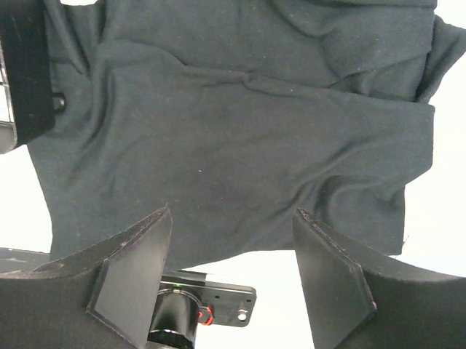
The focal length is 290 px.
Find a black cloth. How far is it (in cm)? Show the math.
Position in the image: (237, 113)
Opposite edges: (46, 134), (432, 134)
Span in pixels = 432 − 46 = 386 px
Physical span ≈ 31.9 cm
Depth = focal length × physical span ÷ span in pixels = 290 × 31.9 ÷ 386 = 24.0 cm
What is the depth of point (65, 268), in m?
0.072
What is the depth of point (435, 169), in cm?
27.3
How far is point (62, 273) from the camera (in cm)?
6.7
